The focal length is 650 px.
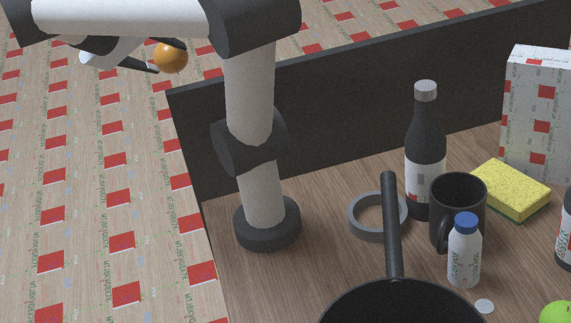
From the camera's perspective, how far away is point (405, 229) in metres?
0.997

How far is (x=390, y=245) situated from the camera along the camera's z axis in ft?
2.668

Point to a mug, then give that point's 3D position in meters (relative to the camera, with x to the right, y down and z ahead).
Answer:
(454, 196), at (0.253, 0.052, 0.974)

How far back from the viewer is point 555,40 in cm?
124.1

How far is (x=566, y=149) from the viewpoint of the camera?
3.226 ft

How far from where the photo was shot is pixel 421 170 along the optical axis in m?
0.944

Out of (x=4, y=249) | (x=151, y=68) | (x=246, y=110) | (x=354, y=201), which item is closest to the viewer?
(x=246, y=110)

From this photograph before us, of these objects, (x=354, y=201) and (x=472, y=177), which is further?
(x=354, y=201)

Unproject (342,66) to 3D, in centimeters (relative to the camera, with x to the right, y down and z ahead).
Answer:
(10.1, -16.9, 115.3)

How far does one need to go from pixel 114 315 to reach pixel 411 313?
53.96 inches

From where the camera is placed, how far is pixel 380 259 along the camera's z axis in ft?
3.148

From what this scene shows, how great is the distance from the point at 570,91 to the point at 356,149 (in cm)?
44.6

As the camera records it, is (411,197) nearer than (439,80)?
Yes

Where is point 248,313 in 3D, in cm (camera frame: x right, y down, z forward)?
(-5.3, 21.4, 91.5)

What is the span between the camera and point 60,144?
2.739m

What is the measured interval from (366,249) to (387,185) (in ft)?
0.479

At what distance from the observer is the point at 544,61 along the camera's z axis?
0.927 metres

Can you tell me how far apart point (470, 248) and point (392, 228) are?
0.111 metres

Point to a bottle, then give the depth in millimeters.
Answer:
[464,251], 852 millimeters
